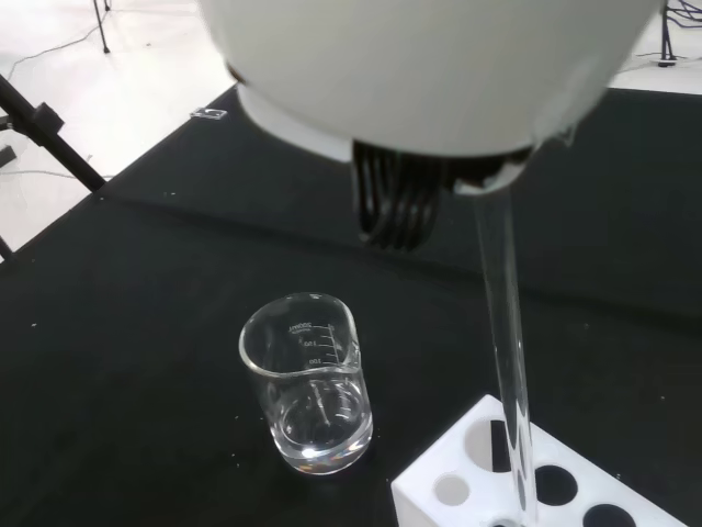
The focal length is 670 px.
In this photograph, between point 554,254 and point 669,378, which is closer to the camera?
point 669,378

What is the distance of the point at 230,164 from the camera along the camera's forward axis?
0.742 metres

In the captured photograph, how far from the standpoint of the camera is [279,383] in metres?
0.367

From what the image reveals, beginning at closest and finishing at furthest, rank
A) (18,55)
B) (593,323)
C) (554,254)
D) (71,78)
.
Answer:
(593,323)
(554,254)
(71,78)
(18,55)

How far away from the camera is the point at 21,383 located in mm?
529

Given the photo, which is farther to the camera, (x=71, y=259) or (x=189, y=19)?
(x=189, y=19)

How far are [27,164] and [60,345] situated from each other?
1984 millimetres

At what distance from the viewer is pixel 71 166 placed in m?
0.750

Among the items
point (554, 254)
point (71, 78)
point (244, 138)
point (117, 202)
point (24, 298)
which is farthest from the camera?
point (71, 78)

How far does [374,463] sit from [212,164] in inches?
17.22

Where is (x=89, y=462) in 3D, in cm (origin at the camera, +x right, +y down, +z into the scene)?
(-18.0, 13.5, 46.0)

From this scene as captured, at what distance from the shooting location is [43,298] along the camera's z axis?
1.997 feet

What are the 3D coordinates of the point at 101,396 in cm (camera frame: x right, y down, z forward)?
(-18.9, 9.9, 50.4)

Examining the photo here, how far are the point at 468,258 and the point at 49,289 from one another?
379 millimetres

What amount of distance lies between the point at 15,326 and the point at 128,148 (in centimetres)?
189.3

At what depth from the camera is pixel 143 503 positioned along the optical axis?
429 millimetres

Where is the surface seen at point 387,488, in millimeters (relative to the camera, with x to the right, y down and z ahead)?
(20, 136, 411)

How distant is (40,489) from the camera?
0.449 m

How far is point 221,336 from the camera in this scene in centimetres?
53.5

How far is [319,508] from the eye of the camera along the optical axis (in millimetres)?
407

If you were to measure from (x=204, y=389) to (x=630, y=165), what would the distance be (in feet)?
1.412

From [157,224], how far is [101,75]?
2.529 metres

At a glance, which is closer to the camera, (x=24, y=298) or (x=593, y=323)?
(x=593, y=323)
